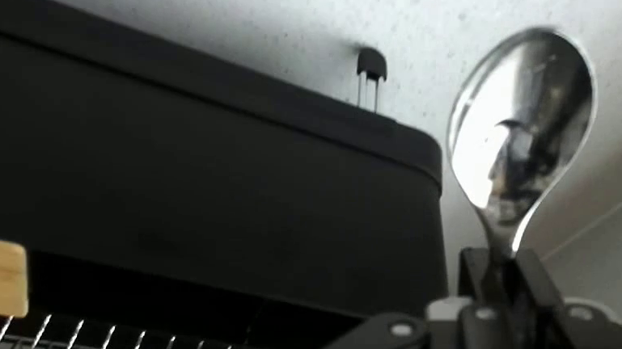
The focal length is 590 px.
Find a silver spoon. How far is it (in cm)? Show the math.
Pixel: (523, 113)
Edges: (468, 199), (570, 41)
Size in pixels = √((570 - 468)² + (199 - 41)²) = 188 px
Real size ≈ 5.1 cm
Depth = focal length × real size / size in pixels = 590 × 5.1 / 188 = 16.0 cm
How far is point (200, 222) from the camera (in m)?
0.253
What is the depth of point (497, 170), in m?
0.173
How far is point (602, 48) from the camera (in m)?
0.384
